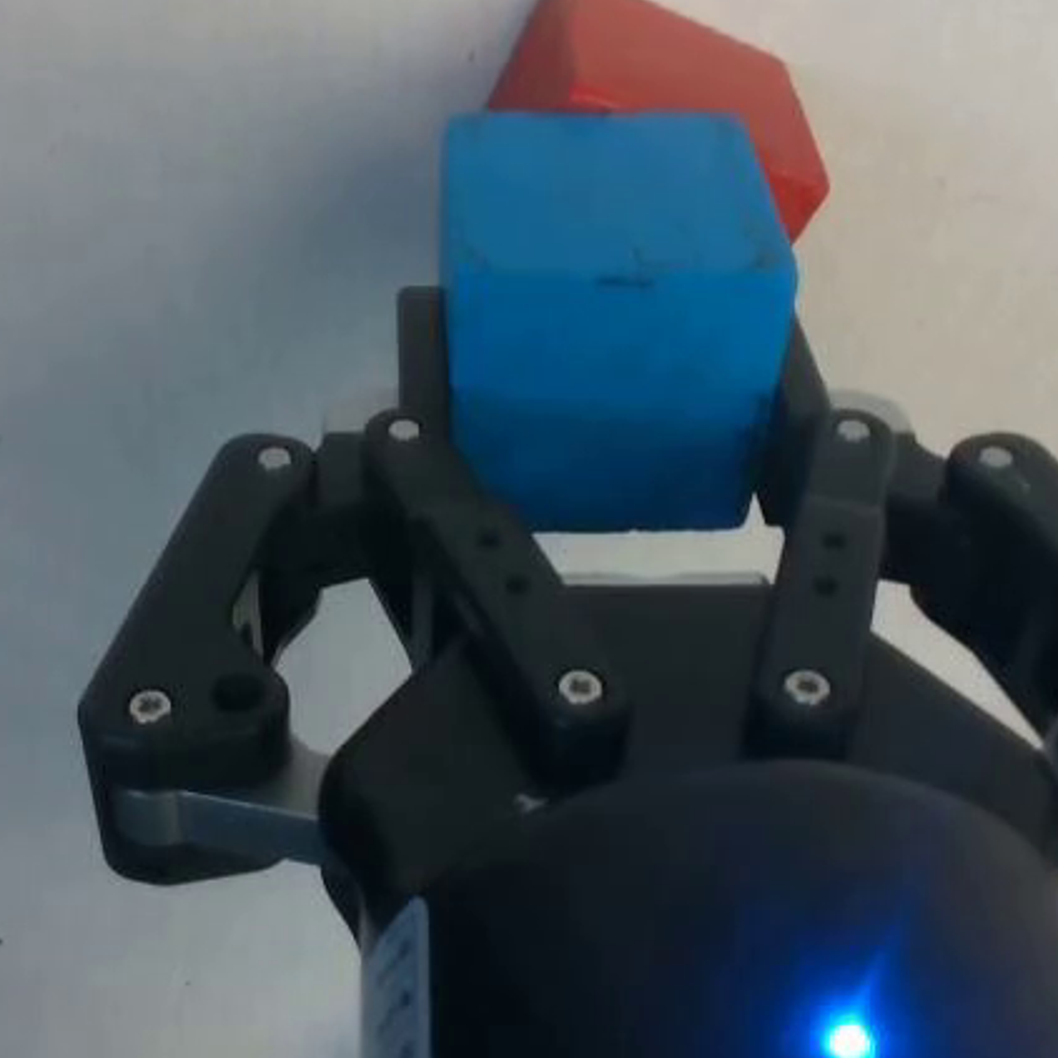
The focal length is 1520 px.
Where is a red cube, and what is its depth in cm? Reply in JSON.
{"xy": [683, 83], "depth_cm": 26.8}
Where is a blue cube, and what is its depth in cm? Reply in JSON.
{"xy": [620, 292], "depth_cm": 18.9}
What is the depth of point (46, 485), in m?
0.373
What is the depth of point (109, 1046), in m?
0.554
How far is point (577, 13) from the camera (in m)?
0.272
